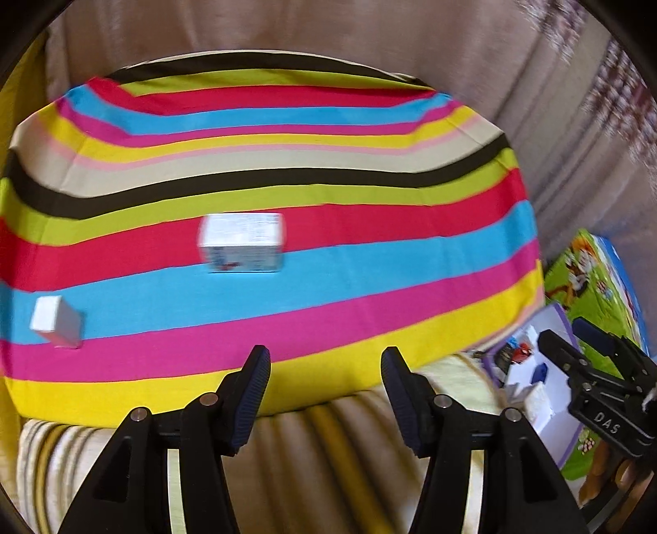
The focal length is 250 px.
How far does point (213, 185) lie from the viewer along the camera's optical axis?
28.3 centimetres

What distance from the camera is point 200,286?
210 mm

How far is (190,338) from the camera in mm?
184

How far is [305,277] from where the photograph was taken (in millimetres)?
241

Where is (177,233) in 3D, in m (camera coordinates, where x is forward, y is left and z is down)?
(0.232, 0.156, -0.053)

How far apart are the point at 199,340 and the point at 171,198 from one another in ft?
0.617

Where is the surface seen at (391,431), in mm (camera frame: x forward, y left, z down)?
(138, -43, 94)

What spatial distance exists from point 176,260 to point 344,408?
0.661ft

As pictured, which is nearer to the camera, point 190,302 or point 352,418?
point 352,418

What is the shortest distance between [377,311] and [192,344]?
0.169m

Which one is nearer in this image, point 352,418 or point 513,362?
point 352,418

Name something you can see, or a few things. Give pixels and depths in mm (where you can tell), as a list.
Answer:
- striped cloth (288,230)
- printed white box (242,242): 196 mm
- smaller plain white box (55,323)

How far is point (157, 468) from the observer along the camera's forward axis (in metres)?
0.049

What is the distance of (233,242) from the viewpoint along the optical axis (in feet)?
0.637

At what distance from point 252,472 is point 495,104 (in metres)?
0.745

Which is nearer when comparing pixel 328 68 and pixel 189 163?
pixel 189 163

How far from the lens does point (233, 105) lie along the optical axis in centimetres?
40.2

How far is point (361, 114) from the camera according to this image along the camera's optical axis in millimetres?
471
